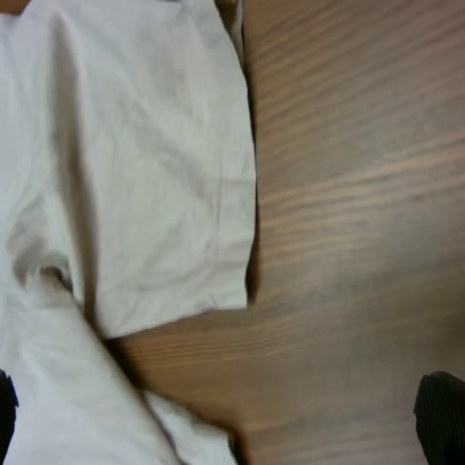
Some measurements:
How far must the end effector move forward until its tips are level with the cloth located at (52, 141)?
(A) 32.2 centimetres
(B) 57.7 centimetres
(A)
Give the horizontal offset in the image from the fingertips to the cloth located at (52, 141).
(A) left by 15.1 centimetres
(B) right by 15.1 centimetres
(A)
